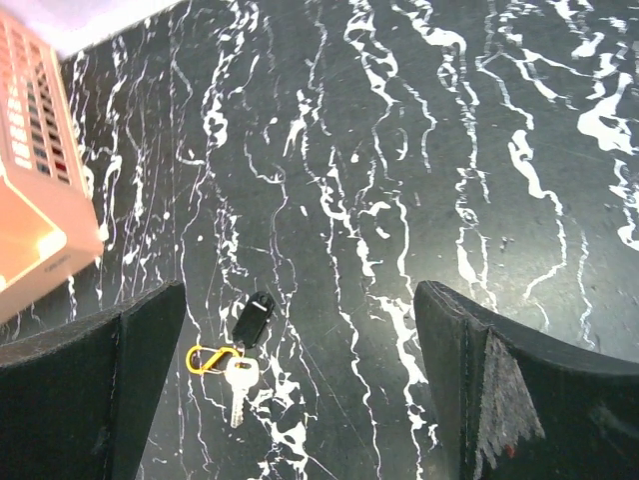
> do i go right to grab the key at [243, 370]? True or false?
False.
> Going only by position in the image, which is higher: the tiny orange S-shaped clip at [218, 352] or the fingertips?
The fingertips.
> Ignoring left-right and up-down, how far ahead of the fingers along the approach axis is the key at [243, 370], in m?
Roughly 0.04 m.
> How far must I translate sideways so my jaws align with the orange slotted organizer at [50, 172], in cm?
Left by 26 cm.
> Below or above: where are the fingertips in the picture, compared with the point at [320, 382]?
Above.
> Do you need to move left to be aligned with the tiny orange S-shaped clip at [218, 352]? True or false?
True.
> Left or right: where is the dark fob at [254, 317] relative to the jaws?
Left.
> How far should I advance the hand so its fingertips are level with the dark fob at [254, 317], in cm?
Roughly 7 cm.
